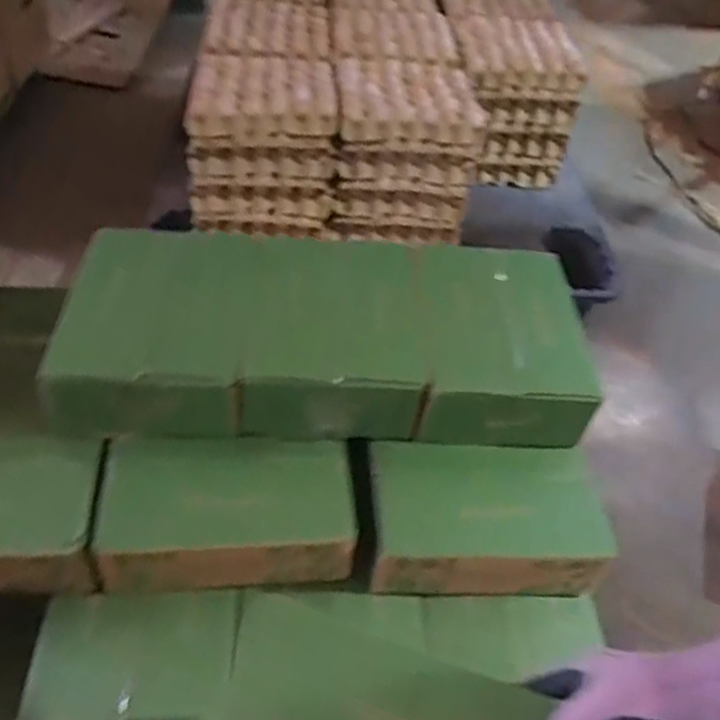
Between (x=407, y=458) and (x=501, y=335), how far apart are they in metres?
0.200

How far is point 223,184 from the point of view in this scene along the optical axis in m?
1.684

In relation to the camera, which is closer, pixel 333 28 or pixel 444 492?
pixel 444 492

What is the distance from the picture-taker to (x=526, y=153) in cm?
209.2

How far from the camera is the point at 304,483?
0.776 metres

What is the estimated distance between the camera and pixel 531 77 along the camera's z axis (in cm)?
203.3

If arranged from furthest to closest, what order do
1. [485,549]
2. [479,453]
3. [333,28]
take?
[333,28], [479,453], [485,549]

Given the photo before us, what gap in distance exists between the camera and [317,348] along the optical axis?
2.745 ft

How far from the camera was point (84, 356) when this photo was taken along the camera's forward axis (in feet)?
2.966

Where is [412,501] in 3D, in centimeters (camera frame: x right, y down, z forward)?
(5.6, 15.1, 76.6)

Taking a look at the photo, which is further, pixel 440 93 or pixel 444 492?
pixel 440 93

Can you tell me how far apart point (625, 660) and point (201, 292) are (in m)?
0.588

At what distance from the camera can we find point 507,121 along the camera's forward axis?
207.0 cm

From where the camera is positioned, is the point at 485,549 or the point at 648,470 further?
the point at 648,470

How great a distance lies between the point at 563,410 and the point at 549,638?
25.2cm

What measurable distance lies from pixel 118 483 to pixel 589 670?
487 mm

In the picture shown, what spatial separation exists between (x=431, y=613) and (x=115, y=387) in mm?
416

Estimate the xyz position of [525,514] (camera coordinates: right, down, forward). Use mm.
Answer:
(176, 165, 766)

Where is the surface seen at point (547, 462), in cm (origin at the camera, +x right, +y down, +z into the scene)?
(21.3, 11.6, 81.3)

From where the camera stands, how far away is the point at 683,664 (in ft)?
1.432

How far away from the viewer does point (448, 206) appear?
172.4 centimetres

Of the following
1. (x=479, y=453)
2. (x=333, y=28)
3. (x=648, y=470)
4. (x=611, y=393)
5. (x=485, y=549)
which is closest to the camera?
(x=485, y=549)

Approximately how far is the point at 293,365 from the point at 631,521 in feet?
2.695
